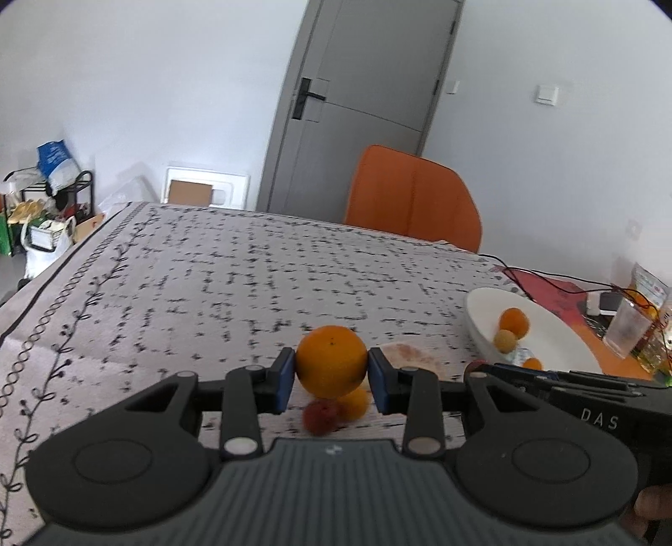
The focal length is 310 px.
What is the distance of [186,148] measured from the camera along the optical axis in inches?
55.99

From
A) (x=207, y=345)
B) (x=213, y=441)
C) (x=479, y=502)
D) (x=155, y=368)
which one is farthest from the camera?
(x=207, y=345)

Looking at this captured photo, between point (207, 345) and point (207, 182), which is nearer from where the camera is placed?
point (207, 345)

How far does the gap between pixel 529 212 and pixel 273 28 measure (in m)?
1.493

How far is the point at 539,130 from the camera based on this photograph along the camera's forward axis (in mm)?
920

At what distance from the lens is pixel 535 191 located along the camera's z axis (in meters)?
0.967

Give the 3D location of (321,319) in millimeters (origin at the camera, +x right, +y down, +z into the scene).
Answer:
(-11, 36, 286)

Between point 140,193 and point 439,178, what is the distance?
1324 millimetres

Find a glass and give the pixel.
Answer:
(626, 332)

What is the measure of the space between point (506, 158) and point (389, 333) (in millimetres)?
1202

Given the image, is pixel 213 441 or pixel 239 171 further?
pixel 239 171

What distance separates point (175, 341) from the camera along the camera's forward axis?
0.212m

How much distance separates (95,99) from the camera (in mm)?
1105

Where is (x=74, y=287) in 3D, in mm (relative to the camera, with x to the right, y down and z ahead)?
(-241, 7, 217)

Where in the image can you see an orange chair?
[414, 198]

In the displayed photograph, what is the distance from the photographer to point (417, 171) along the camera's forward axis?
2.826 ft

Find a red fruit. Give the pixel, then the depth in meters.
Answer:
(321,416), 0.176 meters

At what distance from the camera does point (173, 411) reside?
0.223 feet

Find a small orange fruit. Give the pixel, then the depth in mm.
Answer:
(355, 403), 194 mm

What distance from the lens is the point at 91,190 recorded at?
132.3 centimetres

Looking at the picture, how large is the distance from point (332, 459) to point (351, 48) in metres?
1.810
